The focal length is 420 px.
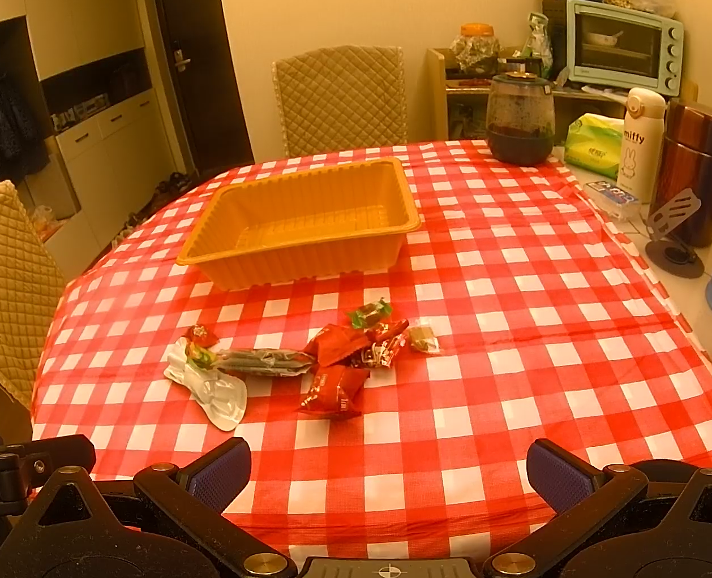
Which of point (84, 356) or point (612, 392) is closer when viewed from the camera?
point (612, 392)

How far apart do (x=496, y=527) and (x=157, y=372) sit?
35.3 centimetres

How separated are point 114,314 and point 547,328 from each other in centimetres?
53.0

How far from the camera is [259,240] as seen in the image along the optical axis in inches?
23.35

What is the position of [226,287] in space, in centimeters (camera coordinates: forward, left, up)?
(49.9, 15.8, 0.4)

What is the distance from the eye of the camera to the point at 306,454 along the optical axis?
30.4cm

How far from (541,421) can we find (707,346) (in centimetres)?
22.0

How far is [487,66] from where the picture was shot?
124.0 cm

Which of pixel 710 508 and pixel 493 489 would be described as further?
pixel 493 489

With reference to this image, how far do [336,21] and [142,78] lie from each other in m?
2.221

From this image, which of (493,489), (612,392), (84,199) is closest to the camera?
(493,489)

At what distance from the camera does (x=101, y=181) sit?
2.321m

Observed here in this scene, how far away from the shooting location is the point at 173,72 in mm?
2912

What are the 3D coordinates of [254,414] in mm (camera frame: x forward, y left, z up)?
(344, 88, -105)

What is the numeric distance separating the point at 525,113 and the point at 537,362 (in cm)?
50.1

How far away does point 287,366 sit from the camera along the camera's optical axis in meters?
0.351

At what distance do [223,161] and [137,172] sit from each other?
0.839m

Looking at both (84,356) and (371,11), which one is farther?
(371,11)

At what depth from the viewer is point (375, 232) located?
1.417 ft

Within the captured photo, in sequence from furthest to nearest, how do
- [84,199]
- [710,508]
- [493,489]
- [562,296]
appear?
[84,199], [562,296], [493,489], [710,508]

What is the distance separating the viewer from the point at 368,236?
17.11 inches

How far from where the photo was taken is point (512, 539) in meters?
0.225

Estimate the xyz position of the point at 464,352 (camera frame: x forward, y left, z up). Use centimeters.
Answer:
(36.6, -9.7, -5.6)
